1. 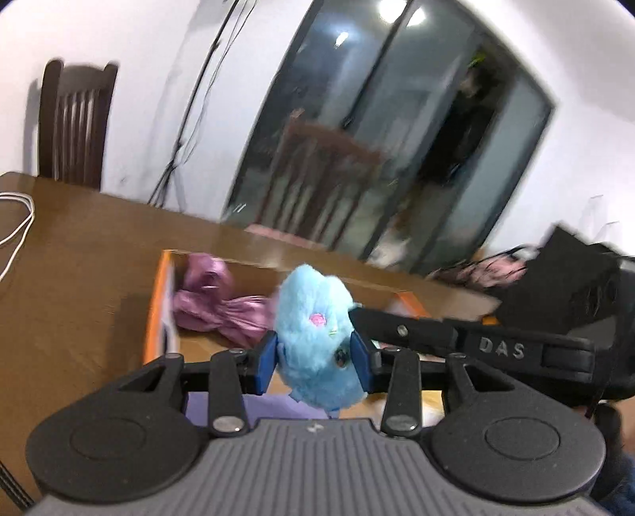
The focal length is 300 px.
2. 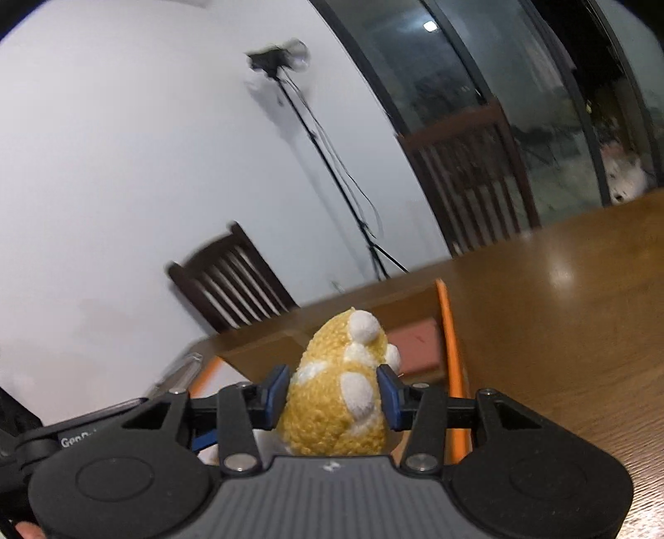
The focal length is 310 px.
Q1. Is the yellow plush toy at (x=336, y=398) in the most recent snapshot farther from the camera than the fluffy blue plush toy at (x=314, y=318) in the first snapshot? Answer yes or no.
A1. no

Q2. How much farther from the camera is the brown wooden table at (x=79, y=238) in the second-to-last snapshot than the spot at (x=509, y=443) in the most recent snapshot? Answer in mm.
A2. 259 mm

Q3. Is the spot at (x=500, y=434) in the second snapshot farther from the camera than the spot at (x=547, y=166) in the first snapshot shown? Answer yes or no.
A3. no

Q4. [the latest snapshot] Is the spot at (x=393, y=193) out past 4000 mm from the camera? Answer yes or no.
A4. no

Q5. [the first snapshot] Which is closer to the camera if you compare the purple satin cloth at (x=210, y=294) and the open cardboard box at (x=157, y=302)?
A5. the open cardboard box

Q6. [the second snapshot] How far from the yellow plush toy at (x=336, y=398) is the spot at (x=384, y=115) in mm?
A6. 1782 mm

